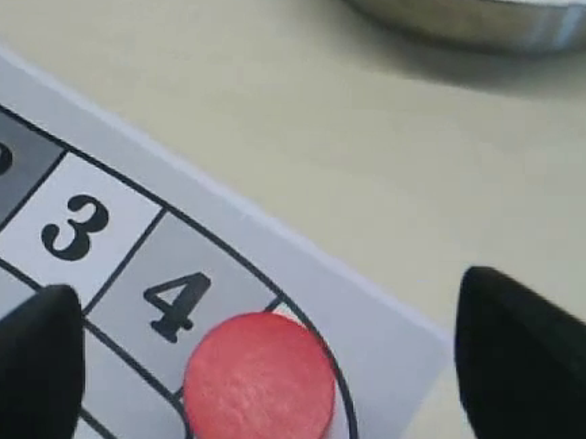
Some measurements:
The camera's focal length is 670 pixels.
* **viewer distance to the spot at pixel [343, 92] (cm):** 24
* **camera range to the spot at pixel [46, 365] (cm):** 10
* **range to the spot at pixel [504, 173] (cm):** 23
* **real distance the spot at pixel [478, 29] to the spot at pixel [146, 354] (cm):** 15
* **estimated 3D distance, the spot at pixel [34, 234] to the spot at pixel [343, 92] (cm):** 12
